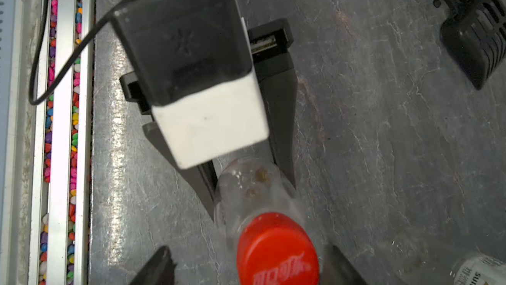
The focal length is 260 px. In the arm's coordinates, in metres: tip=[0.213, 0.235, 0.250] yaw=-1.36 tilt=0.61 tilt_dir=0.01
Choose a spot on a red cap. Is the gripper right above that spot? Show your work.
Red cap: at (277, 263)
Going straight down, the gripper lands at: (247, 263)
Error right in the image: about 0.009 m
Error up in the image: about 0.003 m
Image right, in the arm's axes = (cos(yaw), sin(yaw)) = (cos(-1.36), sin(-1.36)) = (0.209, -0.978)
Image up, in the arm's axes = (-sin(yaw), cos(yaw)) = (0.978, 0.209)
Move = error right * image right + error up * image up = 0.009 * (0.209, -0.978) + 0.003 * (0.978, 0.209) = (0.005, -0.008) m
Goal = tip + move = (0.213, 0.235) + (0.005, -0.008) = (0.218, 0.227) m
Length of the move = sqrt(0.005^2 + (-0.008)^2) = 0.009 m
Lined up (within 0.02 m)? 0.009 < 0.02, so yes
